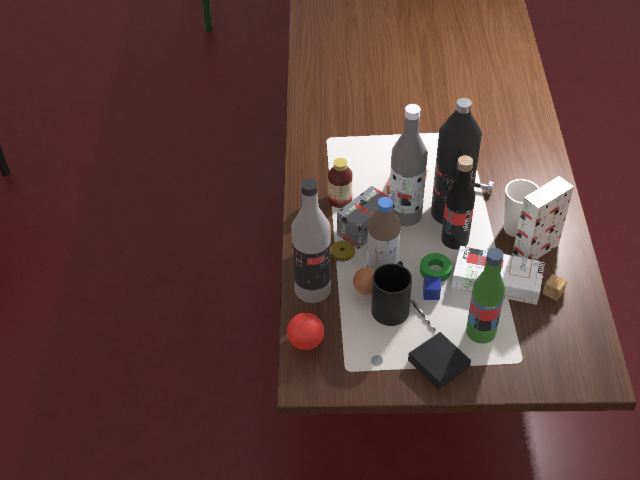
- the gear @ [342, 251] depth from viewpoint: 1.97 m
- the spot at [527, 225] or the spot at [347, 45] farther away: the spot at [347, 45]
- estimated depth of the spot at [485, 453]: 2.34 m
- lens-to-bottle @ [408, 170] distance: 1.91 m
